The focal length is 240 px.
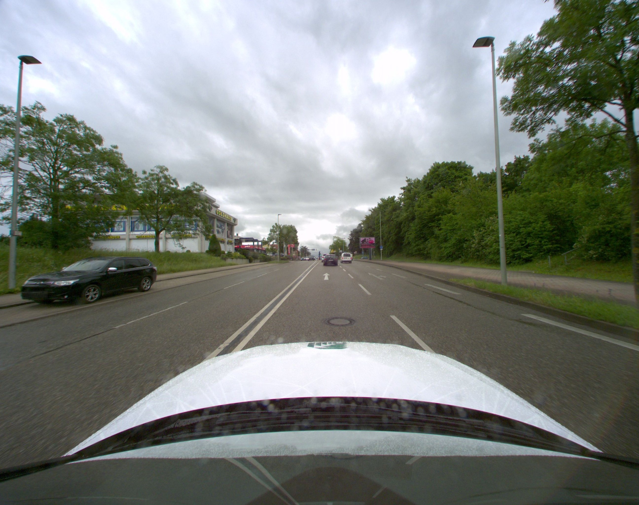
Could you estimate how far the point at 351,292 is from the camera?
9.31m

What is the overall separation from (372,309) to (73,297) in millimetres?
10035

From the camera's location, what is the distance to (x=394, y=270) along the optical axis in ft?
69.2

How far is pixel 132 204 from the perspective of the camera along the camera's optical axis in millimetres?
24329

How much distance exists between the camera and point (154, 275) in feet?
39.3

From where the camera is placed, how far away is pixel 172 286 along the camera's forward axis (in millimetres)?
13377

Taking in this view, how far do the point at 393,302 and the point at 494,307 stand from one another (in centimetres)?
268

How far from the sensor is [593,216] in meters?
12.7

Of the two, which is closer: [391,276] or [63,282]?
[63,282]

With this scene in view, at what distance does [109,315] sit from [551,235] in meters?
23.6

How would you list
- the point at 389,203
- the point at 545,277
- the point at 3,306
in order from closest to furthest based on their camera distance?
the point at 3,306, the point at 545,277, the point at 389,203

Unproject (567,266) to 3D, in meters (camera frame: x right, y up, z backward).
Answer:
(14.08, -0.86, -13.80)

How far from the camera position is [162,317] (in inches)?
249

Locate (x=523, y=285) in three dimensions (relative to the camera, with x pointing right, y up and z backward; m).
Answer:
(8.00, -1.34, -9.55)

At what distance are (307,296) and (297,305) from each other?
1432 millimetres

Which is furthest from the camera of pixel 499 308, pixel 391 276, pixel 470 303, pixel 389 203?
pixel 389 203

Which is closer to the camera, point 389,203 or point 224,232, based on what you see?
point 224,232

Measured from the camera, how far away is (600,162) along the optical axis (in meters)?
5.97

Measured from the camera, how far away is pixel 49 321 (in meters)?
6.53

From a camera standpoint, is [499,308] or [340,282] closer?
[499,308]

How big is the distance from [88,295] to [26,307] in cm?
167

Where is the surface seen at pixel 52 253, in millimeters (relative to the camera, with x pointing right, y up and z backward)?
(-18294, -154, -16127)

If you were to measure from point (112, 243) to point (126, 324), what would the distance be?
159 feet
